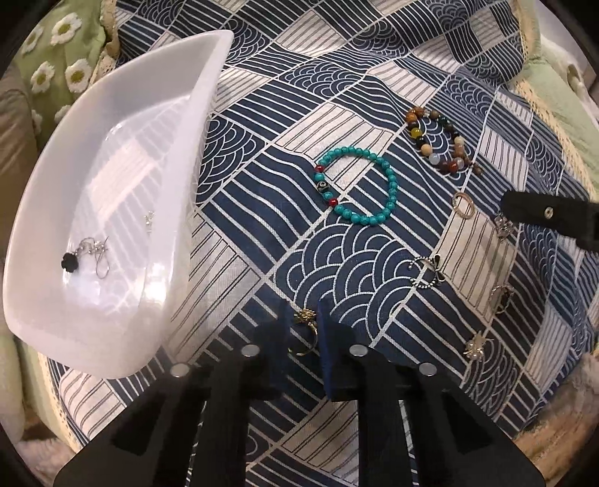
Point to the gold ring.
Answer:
(302, 333)

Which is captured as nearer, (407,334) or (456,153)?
(407,334)

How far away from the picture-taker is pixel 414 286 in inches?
5.08

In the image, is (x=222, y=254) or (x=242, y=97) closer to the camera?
(x=222, y=254)

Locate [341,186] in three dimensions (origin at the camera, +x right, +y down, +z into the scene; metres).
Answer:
(0.029, -0.043, 0.151)

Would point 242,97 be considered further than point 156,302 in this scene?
Yes

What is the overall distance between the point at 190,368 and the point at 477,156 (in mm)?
272

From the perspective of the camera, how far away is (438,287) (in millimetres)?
128

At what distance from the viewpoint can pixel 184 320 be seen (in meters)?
0.124

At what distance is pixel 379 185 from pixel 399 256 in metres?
0.052

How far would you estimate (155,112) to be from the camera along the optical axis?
0.626 ft

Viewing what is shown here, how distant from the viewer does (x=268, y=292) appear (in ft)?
0.429

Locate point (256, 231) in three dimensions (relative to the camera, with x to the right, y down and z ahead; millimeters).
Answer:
(-27, -11, 142)

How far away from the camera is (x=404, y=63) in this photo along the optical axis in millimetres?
214

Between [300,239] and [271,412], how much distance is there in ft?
0.352

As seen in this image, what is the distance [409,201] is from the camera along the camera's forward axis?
0.147m

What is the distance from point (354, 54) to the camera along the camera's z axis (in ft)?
0.716

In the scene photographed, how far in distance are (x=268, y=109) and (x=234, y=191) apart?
0.301ft
